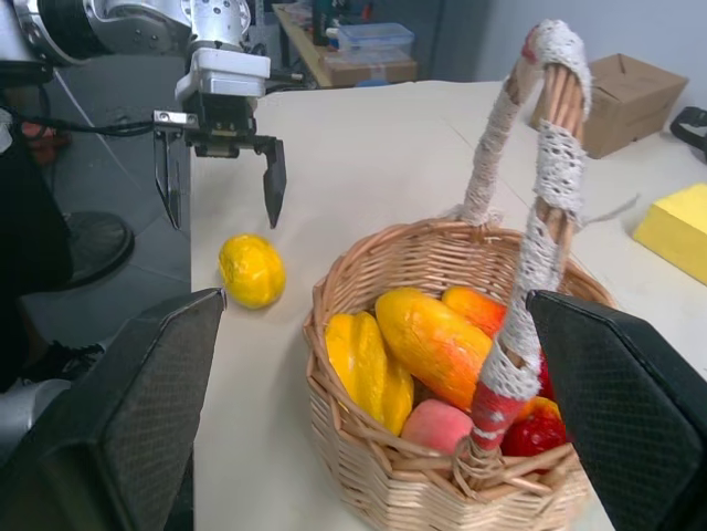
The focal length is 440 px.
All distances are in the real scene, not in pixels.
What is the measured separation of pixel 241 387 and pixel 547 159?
0.265 m

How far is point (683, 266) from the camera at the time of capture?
0.453m

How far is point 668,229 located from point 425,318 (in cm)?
35.0

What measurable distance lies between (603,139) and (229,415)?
610 millimetres

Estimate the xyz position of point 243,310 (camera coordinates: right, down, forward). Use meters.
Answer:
(-0.092, 0.040, 0.381)

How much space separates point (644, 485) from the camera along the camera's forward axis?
63mm

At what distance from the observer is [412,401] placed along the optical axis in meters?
0.282

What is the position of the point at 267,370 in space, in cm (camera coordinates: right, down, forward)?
(-6.3, 8.2, 33.9)

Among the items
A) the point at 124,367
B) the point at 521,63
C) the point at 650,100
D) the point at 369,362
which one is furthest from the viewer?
the point at 650,100

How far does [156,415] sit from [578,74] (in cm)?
16.3

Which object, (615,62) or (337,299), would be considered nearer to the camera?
(337,299)

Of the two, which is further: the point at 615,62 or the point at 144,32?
the point at 615,62

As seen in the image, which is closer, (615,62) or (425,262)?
(425,262)

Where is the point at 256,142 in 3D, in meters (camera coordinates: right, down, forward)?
(-0.076, -0.100, 0.359)

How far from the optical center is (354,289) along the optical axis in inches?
12.06

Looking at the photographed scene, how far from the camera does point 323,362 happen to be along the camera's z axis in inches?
9.20

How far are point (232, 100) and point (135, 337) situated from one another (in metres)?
0.285

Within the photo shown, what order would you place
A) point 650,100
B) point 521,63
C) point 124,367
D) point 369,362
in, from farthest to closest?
point 650,100, point 369,362, point 521,63, point 124,367

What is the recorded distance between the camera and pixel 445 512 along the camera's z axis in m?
0.197

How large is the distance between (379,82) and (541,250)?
36.96 inches

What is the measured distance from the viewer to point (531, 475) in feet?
0.587

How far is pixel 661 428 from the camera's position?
0.198ft

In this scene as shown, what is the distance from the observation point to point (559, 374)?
89mm
